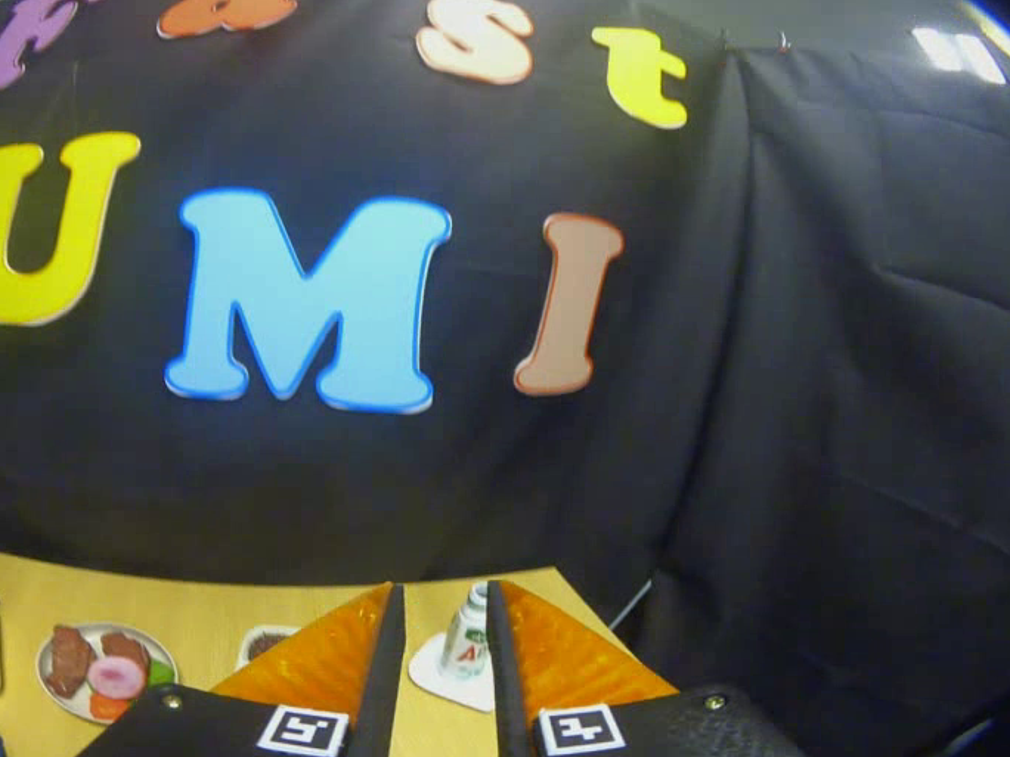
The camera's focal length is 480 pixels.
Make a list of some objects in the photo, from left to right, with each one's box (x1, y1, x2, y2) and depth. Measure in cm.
pink donut: [87, 657, 146, 699]; 37.8 cm
blue letter: [165, 189, 450, 413]; 60.6 cm
white saucer: [409, 633, 493, 713]; 53.6 cm
white bottle: [439, 581, 487, 680]; 51.9 cm
orange letter: [514, 212, 625, 397]; 68.7 cm
yellow letter: [591, 27, 687, 130]; 61.5 cm

